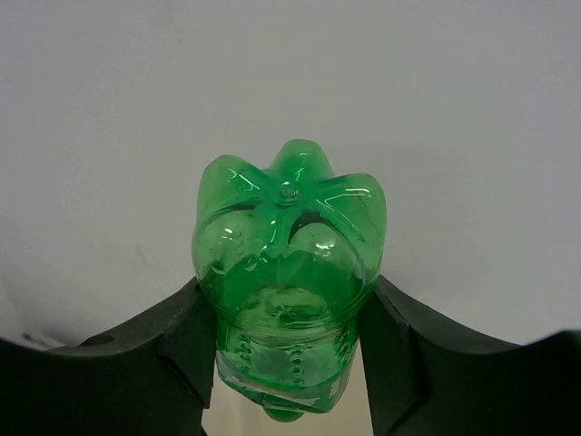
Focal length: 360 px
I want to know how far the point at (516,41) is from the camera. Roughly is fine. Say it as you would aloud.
twenty-one centimetres
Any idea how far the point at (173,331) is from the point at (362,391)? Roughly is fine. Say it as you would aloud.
twenty-five centimetres
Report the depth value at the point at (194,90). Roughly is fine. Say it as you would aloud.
thirty-two centimetres
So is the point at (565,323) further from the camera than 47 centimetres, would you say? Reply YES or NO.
NO
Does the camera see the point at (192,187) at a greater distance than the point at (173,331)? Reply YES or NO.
YES
